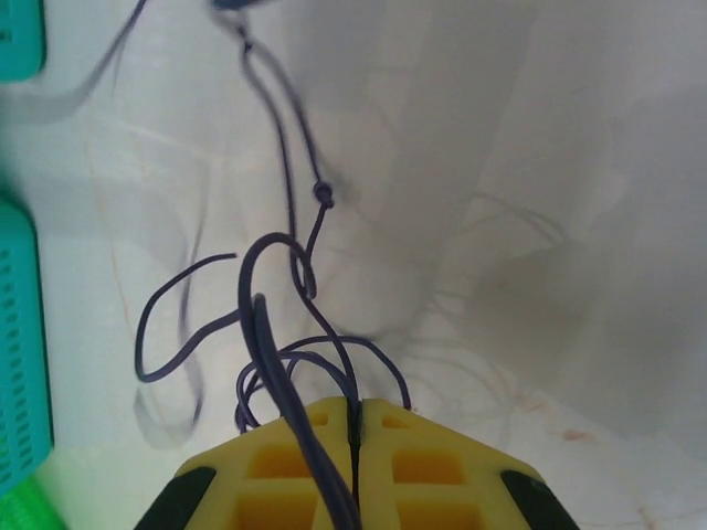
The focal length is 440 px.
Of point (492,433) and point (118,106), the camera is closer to point (492,433).
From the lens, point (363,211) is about 11.9 centimetres away.
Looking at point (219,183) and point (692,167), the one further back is point (219,183).
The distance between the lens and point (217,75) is 14.1 centimetres.
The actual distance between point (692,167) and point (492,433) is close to 7.4 centimetres.
